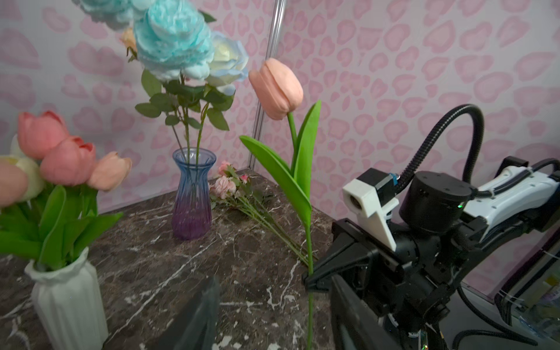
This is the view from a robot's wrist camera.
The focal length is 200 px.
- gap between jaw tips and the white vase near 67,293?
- 11.9 inches.
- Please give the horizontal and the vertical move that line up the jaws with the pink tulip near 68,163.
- Left: 7.2 inches and up: 0.7 inches.
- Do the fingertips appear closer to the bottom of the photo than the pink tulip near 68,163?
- Yes.
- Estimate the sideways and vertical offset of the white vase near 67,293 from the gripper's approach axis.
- Left: 9.9 inches and down: 5.5 inches.
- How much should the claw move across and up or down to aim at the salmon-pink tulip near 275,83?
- Right: 0.0 inches and up: 3.1 inches.
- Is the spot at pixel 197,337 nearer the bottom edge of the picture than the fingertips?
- Yes.
